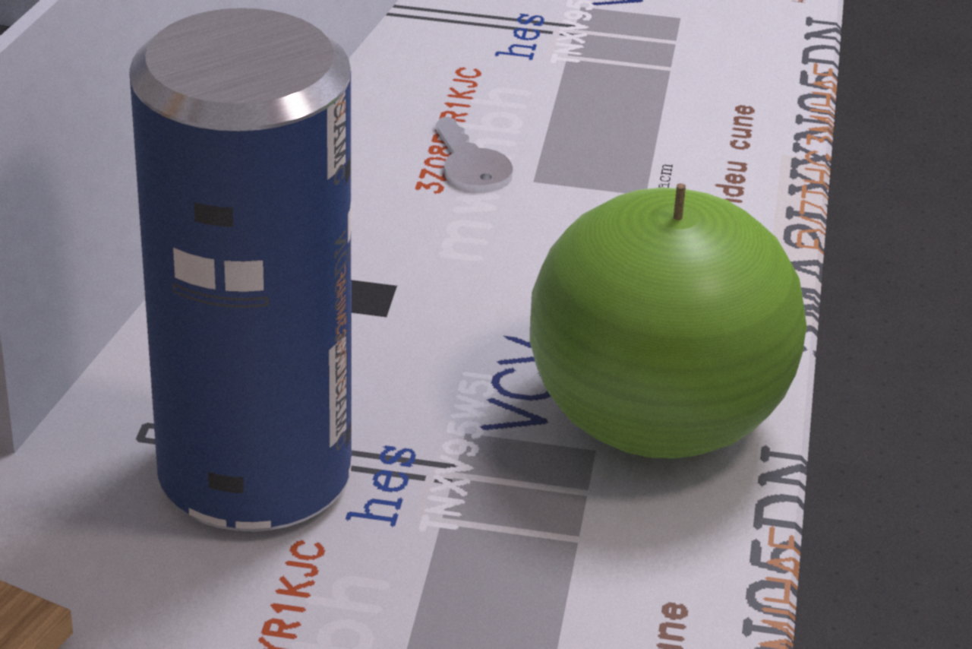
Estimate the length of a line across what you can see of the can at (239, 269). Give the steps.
Actual size ≈ 5.2 cm
Endpoints: (143, 276), (351, 263)
Apparent size = √((351 - 143)² + (276 - 263)²) = 208 px
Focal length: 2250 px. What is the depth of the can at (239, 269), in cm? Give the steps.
Depth = focal length · actual size / apparent size = 2250 · 5.2 / 208 = 56.2 cm
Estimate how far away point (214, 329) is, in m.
0.557
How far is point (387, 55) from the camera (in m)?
0.805
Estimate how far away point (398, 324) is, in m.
0.678
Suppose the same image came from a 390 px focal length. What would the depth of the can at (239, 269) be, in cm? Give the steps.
Depth = focal length · actual size / apparent size = 390 · 5.2 / 208 = 9.8 cm
